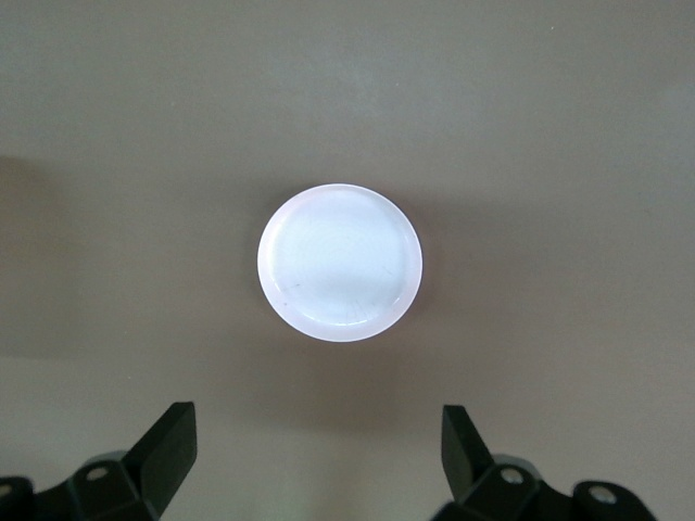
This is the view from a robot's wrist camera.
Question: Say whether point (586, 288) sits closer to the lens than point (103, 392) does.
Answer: yes

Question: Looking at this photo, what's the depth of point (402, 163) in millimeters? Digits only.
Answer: 452

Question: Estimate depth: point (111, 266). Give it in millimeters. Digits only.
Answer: 503

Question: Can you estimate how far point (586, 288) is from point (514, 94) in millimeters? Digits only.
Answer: 231

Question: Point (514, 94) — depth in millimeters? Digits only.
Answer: 427

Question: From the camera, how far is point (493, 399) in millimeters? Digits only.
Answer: 522

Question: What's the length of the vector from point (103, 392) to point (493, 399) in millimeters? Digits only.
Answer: 506

